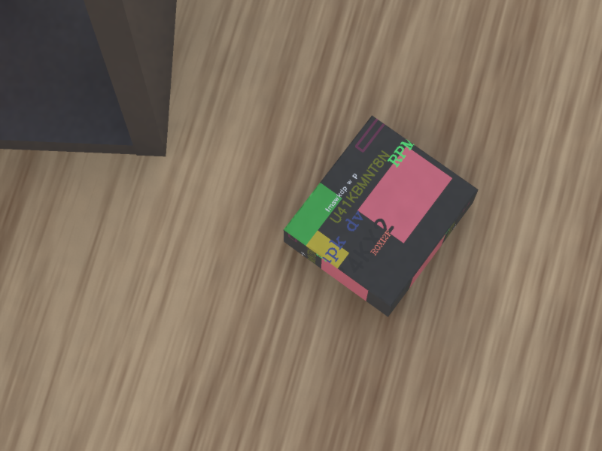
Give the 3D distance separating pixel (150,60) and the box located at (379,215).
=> 15.1cm
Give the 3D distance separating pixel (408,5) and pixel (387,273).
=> 16.9cm
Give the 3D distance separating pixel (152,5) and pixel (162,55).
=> 6.2cm
